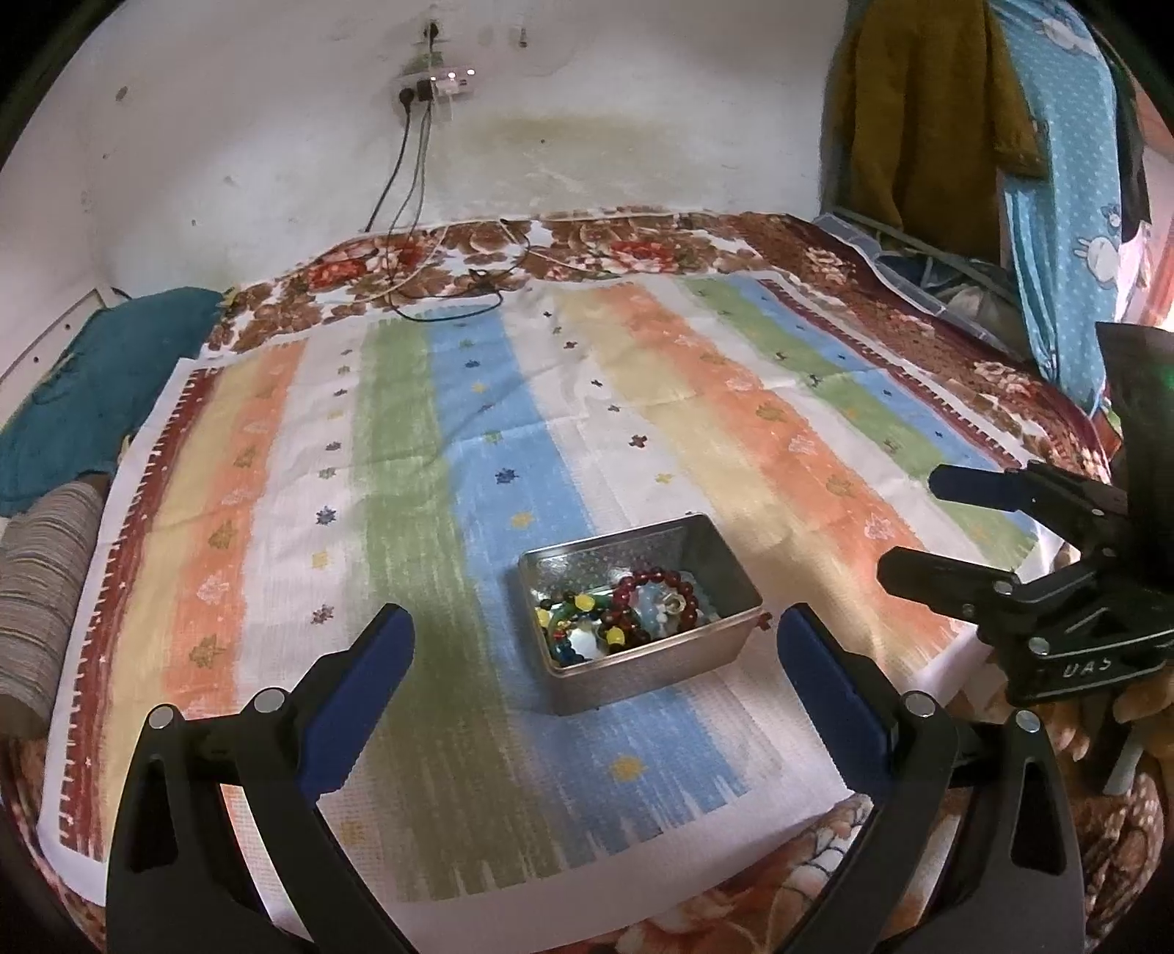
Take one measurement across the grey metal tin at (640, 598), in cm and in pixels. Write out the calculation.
Actual size: about 11.1 cm
Edges: (622, 531), (664, 686)
Size in pixels = sqrt((664 - 622)^2 + (686 - 531)^2) = 161 px
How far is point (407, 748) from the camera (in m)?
0.237
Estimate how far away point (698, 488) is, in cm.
43.0
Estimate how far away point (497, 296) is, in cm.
76.1
